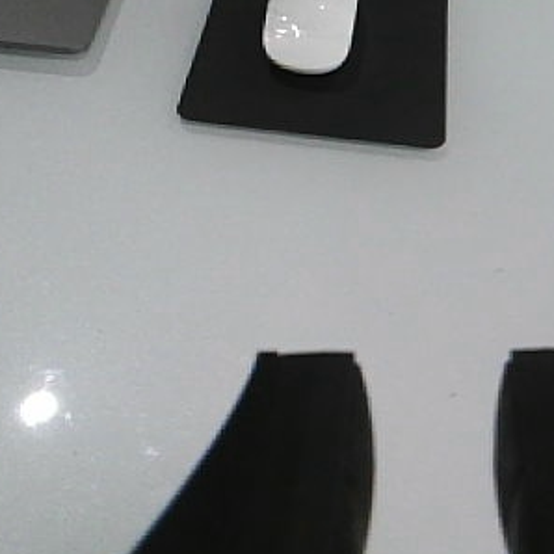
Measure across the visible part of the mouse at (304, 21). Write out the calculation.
Real size ≈ 5.6 cm
Opposite edges: (267, 16), (351, 29)
Size in pixels = √((351 − 267)² + (29 − 16)²) = 85 px
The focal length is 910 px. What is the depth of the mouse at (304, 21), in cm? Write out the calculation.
Distance from the camera = focal length × real size / size in pixels = 910 × 5.6 / 85 = 60.0 cm
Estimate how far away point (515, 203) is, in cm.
53.7
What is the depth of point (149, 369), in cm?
42.7
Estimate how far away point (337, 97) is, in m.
0.58
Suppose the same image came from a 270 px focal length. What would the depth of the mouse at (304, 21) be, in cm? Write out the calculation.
Distance from the camera = focal length × real size / size in pixels = 270 × 5.6 / 85 = 17.8 cm
